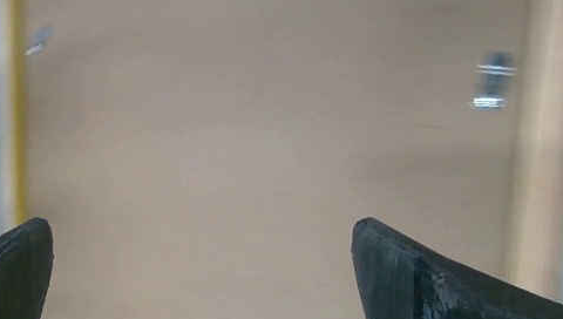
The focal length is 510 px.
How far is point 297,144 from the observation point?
0.871 ft

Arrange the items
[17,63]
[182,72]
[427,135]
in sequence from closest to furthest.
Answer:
1. [427,135]
2. [182,72]
3. [17,63]

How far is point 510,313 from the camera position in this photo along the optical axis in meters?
0.08

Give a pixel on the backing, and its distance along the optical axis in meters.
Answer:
(265,97), 0.271 meters

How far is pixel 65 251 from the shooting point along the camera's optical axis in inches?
13.71

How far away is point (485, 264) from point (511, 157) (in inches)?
1.86

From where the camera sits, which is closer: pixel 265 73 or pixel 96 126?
pixel 265 73

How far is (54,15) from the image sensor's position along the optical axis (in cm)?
33.2

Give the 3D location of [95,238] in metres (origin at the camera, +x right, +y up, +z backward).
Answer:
(-0.127, -0.054, -0.333)

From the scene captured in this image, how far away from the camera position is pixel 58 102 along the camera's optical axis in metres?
0.34

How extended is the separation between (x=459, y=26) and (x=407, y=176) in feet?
0.22

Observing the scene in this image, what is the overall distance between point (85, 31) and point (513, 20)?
0.24 metres

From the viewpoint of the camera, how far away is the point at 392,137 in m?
0.24

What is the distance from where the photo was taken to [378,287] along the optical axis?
0.13 metres

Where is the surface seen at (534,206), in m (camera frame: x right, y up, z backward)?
(0.102, -0.020, -0.223)

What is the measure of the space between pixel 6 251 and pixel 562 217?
0.21 metres

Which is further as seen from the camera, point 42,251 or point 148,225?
point 148,225

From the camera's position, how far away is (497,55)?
22.4 cm
